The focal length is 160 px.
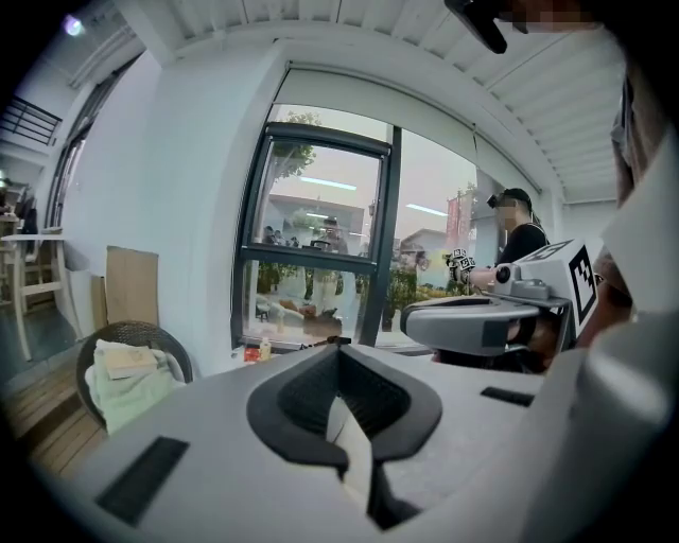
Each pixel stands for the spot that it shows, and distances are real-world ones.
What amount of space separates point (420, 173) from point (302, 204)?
0.924 meters

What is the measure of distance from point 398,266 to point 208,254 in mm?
1146

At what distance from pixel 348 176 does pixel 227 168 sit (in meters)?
0.732

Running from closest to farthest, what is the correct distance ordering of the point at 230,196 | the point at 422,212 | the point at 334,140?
the point at 230,196
the point at 334,140
the point at 422,212

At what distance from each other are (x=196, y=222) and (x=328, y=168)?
84.2cm

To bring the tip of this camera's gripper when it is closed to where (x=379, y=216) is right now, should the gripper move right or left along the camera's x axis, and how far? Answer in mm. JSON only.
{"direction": "right", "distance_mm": 264}

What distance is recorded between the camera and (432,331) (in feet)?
0.336

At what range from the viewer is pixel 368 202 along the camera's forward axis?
3.410 feet

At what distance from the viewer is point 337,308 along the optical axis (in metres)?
1.138

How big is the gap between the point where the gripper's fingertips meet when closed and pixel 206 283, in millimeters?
800

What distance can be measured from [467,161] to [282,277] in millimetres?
1947

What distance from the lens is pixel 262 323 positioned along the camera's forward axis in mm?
1074

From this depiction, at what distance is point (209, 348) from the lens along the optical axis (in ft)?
2.082

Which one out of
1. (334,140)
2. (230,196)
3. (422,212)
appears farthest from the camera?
(422,212)

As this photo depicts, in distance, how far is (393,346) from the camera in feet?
3.923

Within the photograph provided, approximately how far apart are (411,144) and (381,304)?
1249 mm

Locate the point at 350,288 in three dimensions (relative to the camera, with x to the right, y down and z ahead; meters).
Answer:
(0.085, 0.150, 1.136)

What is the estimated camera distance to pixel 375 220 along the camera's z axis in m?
1.044

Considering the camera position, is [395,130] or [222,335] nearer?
[222,335]

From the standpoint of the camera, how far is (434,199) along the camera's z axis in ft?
3.629

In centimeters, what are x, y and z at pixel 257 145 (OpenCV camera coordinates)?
(-52.2, -78.6, 81.5)

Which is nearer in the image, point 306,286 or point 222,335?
point 222,335

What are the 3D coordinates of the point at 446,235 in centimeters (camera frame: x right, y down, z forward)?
(88.6, -26.6, 116.7)

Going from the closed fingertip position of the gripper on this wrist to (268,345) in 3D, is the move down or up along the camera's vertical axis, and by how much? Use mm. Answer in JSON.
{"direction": "down", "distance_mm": 380}

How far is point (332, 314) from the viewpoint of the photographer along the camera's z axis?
44.75 inches

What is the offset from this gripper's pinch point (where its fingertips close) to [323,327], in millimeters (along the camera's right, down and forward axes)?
(-123, 382, 1024)
